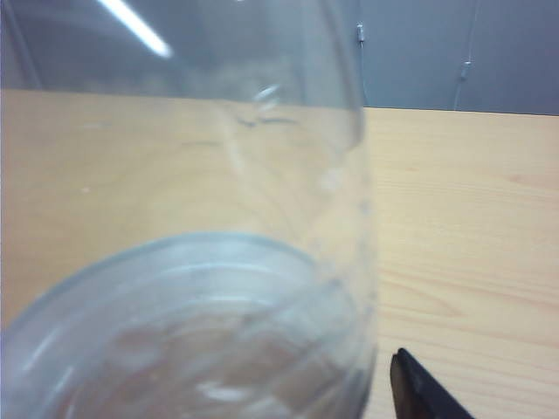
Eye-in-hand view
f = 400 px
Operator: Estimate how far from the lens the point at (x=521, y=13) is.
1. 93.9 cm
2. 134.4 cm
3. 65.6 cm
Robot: 2
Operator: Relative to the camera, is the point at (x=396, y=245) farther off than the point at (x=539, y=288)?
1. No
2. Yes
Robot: 2
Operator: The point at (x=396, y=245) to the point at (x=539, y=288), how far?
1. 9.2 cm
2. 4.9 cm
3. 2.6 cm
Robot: 1
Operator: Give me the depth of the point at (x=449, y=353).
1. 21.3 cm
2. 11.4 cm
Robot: 1
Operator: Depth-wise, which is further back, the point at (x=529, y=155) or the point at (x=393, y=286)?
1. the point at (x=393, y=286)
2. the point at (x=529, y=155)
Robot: 2
